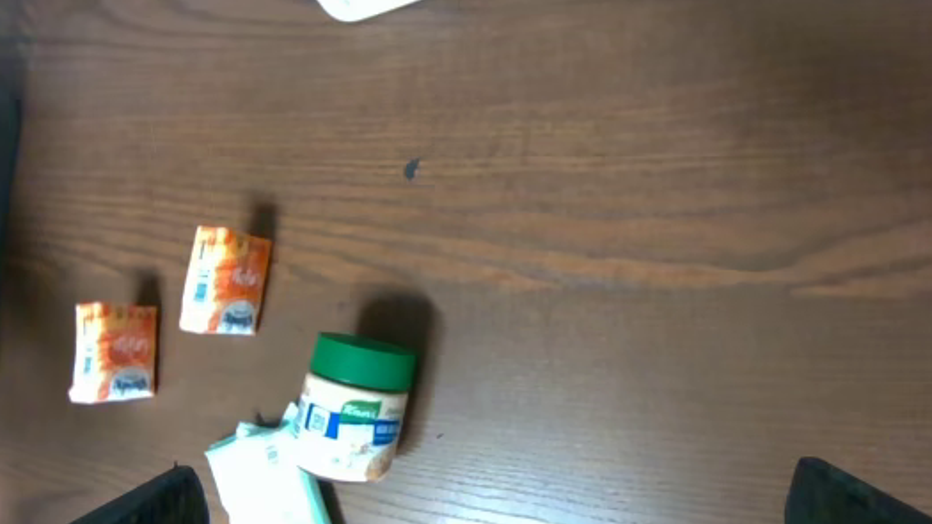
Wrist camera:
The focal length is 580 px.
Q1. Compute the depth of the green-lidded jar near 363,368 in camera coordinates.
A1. about 35.0 cm

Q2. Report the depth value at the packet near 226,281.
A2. about 40.5 cm

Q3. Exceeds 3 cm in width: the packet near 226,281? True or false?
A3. true

